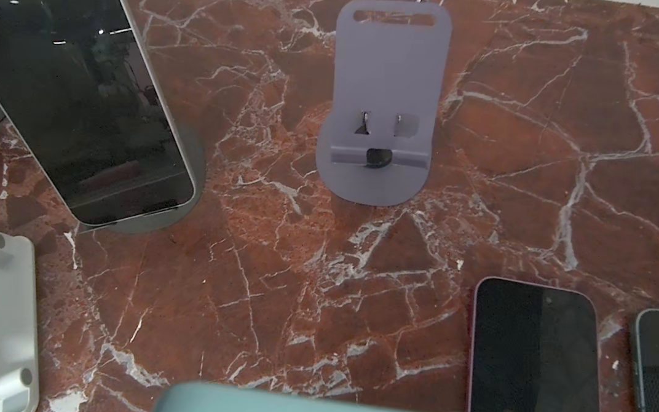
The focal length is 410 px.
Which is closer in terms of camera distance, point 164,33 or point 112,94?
point 112,94

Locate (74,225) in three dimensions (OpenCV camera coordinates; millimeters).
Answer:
(-177, 12, 290)

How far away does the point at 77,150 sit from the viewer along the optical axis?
218 millimetres

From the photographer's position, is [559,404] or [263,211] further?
[263,211]

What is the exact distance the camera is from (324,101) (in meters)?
0.32

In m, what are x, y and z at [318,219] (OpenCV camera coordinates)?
(-0.008, 0.008, 0.286)

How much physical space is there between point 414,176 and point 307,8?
17.0 centimetres

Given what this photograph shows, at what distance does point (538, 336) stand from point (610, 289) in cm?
6.1

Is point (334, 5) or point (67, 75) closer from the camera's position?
point (67, 75)

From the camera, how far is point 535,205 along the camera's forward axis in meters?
0.28

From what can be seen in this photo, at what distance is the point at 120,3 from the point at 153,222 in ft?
0.48

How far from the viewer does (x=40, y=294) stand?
0.27 metres

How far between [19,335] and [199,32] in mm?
243

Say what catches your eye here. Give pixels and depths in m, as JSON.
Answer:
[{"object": "silver-edged phone", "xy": [50, 58], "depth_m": 0.189}, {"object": "purple stand", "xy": [385, 97], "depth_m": 0.231}]

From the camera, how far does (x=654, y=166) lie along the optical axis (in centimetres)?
29.2

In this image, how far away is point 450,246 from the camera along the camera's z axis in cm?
27.6

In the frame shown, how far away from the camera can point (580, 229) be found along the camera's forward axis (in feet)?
0.91

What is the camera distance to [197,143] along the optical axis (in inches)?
12.19
